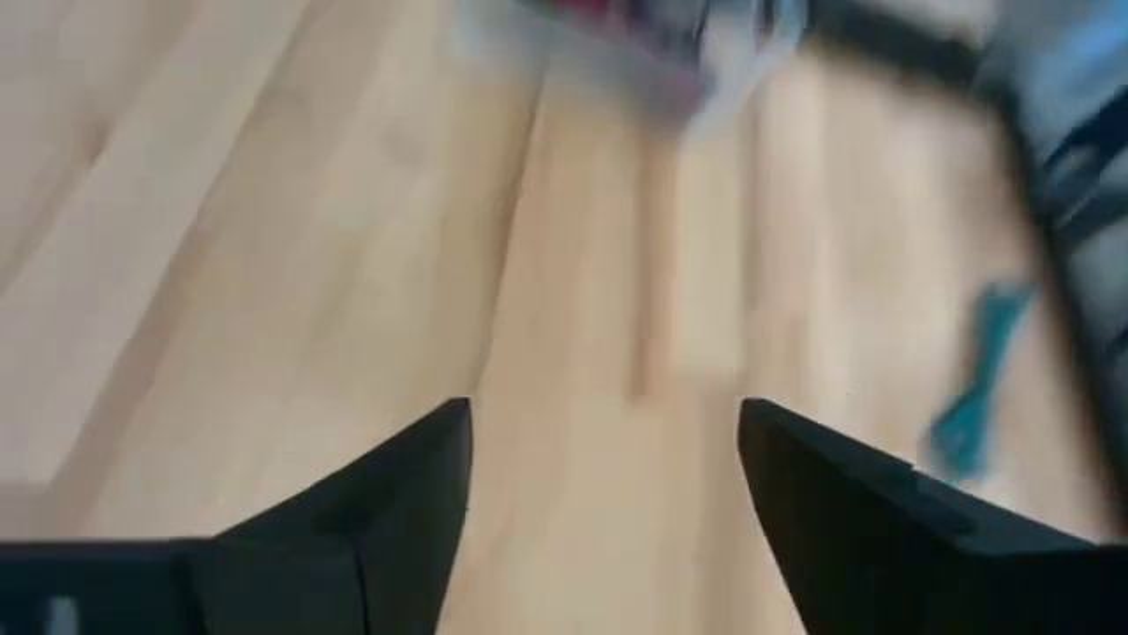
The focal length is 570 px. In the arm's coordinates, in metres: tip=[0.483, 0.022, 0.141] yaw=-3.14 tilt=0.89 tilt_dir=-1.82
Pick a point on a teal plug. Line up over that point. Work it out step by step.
Teal plug: pixel (957, 434)
Where the gripper would land: (482, 529)
Offset right in the image: about 0.268 m
Offset up in the image: about 0.061 m
Image right, in the arm's axes = (cos(yaw), sin(yaw)) = (cos(-3.14), sin(-3.14)) = (-1.000, -0.002)
Image up, in the arm's axes = (-sin(yaw), cos(yaw)) = (0.002, -1.000)
Move = offset right * image right + offset up * image up = 0.268 * (-1.000, -0.002) + 0.061 * (0.002, -1.000) = (-0.268, -0.062) m
Goal = tip + move = (0.483, 0.022) + (-0.268, -0.062) = (0.215, -0.040) m
Distance to move = sqrt((-0.268)^2 + (-0.062)^2) = 0.275 m
Lined up already (within 0.02 m)? 0.275 >= 0.02, so no
